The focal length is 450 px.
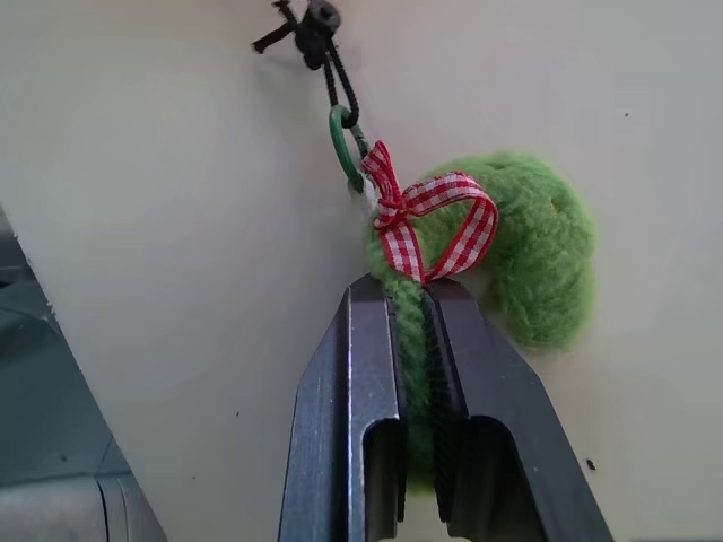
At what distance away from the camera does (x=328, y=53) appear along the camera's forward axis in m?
0.130

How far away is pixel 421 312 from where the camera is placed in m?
0.083

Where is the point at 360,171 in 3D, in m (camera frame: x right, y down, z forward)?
(0.001, -0.027, 0.121)

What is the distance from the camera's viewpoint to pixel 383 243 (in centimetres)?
9.2

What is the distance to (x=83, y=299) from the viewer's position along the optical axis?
11.7cm

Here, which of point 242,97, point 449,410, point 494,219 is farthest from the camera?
point 242,97

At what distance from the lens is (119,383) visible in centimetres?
10.8

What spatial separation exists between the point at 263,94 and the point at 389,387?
10.6cm

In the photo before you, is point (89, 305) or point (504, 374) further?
point (89, 305)

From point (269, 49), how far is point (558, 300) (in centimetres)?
11.3

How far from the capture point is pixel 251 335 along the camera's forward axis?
111 millimetres

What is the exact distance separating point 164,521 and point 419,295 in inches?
2.93

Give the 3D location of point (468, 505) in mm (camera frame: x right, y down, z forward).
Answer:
(16, 34, 65)

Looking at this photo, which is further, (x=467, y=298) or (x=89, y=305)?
(x=89, y=305)

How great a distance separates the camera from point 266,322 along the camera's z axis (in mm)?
112

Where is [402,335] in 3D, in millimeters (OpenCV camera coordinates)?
(8, 12, 79)

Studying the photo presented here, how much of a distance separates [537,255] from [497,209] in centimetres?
1.4

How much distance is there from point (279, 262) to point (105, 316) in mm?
47

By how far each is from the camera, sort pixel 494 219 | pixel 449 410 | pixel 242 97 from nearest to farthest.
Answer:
pixel 449 410
pixel 494 219
pixel 242 97

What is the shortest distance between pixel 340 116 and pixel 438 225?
0.041 meters

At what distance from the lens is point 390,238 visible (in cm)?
9.1

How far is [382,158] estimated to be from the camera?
95 millimetres
